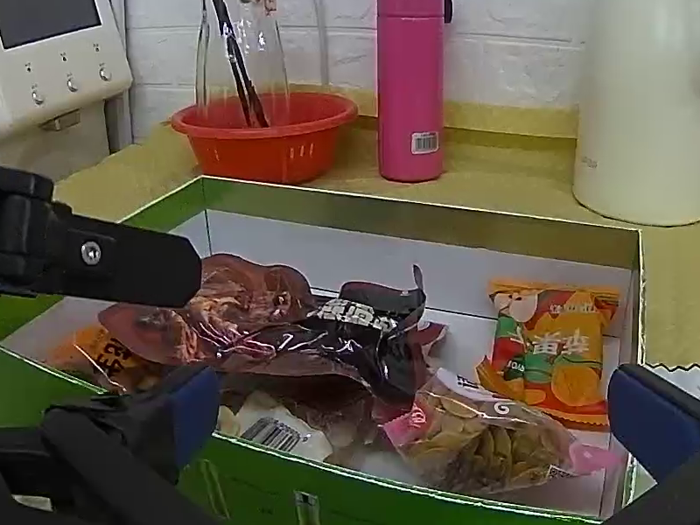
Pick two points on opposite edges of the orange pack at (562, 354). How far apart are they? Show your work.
Real size ~ 5.7 cm
Edge pixels: (491, 347), (603, 359)
Size in the image = sqrt((603 - 491)**2 + (359 - 347)**2) = 113 px
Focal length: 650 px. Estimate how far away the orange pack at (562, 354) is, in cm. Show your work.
Depth = focal length * real size / size in the image = 650 * 5.7 / 113 = 32.8 cm
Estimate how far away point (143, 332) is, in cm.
27.3
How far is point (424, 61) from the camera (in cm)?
60.2
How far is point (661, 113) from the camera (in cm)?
50.6
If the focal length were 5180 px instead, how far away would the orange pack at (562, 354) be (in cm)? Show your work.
Depth = focal length * real size / size in the image = 5180 * 5.7 / 113 = 261.3 cm
